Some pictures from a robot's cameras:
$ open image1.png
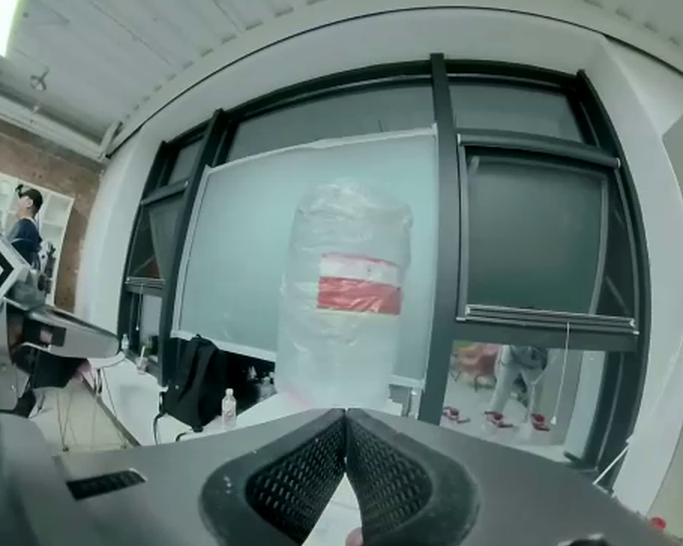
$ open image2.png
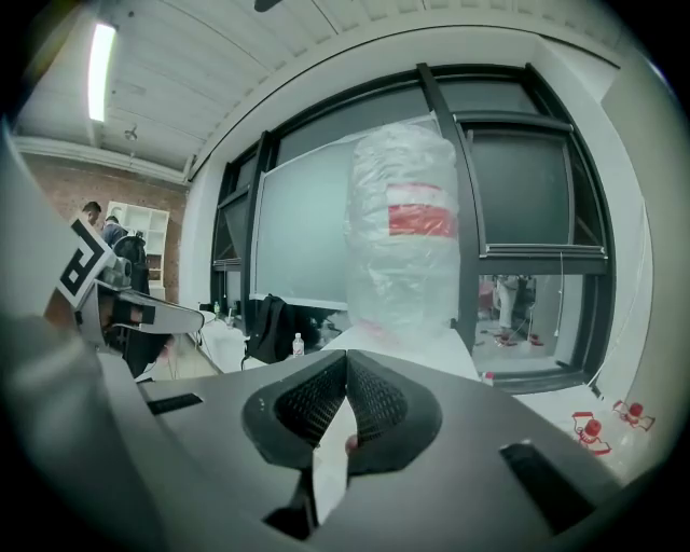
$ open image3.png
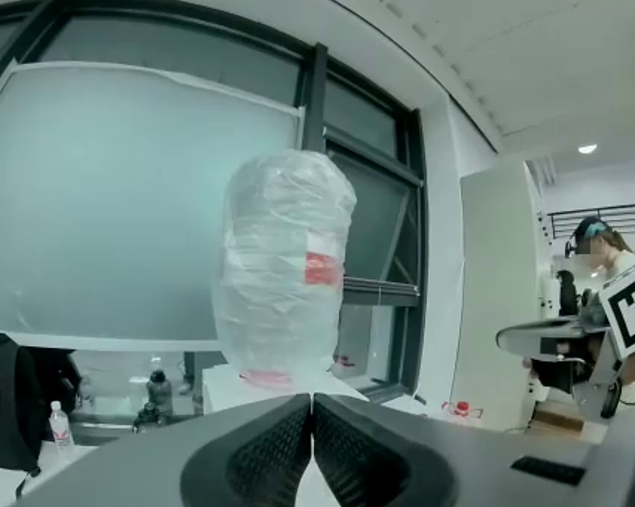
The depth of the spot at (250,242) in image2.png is 143 cm.
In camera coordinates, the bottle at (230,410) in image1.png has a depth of 95 cm.
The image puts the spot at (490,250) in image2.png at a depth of 59 cm.
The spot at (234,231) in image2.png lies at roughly 171 cm from the camera.
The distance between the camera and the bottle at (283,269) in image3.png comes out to 37 cm.
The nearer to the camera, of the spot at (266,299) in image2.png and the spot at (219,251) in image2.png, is the spot at (266,299) in image2.png.
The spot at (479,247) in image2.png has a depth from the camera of 62 cm.
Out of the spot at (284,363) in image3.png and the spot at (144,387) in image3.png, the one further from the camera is the spot at (144,387) in image3.png.
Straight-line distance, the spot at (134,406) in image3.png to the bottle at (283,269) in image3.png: 105 cm.
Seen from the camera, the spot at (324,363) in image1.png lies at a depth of 36 cm.
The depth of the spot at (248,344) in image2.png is 105 cm.
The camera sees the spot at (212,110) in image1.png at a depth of 164 cm.
